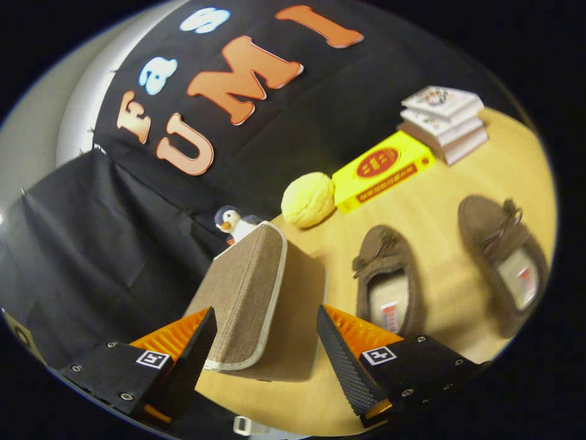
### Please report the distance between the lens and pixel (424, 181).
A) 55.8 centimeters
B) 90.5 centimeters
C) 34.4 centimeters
C)

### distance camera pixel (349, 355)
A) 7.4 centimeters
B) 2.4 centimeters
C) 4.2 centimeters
A)

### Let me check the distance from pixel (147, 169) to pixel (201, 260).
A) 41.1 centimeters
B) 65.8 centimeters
B)

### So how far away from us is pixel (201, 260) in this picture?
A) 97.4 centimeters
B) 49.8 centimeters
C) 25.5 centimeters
A)

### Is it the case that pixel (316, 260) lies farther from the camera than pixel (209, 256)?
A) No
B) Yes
A)

